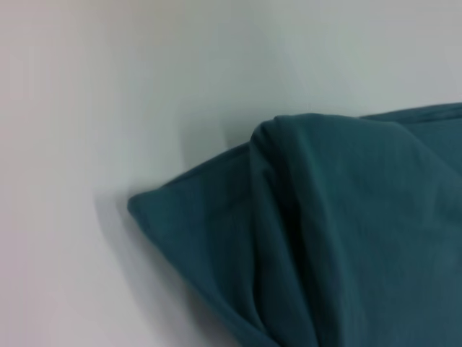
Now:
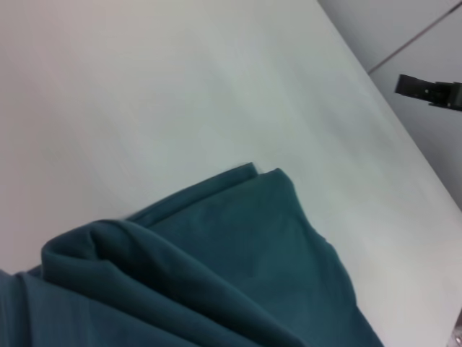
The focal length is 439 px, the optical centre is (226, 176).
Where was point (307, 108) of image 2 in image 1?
out of view
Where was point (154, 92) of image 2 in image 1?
out of view
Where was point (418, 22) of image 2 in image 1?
out of view
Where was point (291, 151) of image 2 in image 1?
out of view
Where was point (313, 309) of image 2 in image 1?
out of view
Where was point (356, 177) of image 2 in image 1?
out of view
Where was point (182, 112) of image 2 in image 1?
out of view
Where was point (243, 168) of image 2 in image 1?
out of view
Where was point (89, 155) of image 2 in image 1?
[423, 31]
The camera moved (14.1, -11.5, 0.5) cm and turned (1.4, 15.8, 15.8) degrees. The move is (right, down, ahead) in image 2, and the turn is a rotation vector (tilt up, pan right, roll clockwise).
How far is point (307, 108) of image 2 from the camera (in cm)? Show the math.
Same point in image 1: out of view, so can't triangulate
Depth ≈ 65.4 cm
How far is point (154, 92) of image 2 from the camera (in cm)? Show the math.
Same point in image 1: out of view, so can't triangulate
Depth ≈ 47.3 cm
